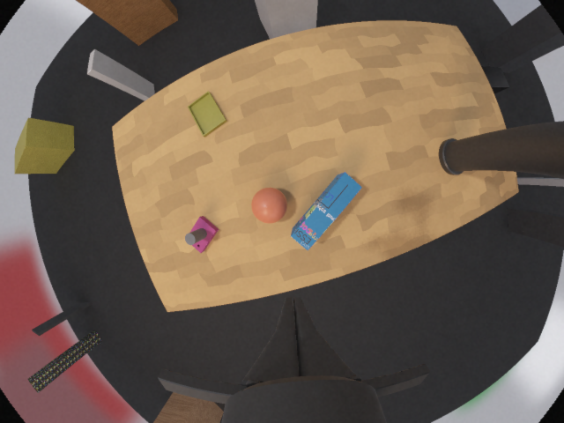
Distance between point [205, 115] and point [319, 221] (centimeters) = 34.8
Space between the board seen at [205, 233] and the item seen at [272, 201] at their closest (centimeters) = 10.1
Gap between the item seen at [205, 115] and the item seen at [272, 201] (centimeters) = 17.9
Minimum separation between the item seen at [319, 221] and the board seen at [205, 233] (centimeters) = 16.6
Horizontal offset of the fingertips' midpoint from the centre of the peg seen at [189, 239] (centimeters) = 21.7
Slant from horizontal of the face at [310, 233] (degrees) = 0
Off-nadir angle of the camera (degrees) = 8
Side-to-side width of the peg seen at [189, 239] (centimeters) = 2.5
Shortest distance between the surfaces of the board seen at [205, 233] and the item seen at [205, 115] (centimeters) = 18.1
